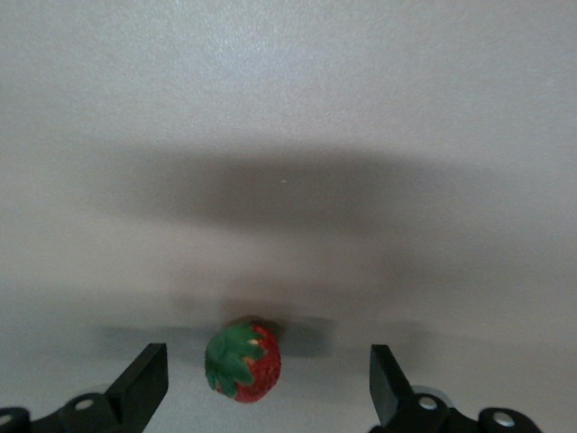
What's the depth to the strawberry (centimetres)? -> about 14 centimetres
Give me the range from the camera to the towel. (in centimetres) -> not in this picture
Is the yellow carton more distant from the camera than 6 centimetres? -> no yellow carton visible
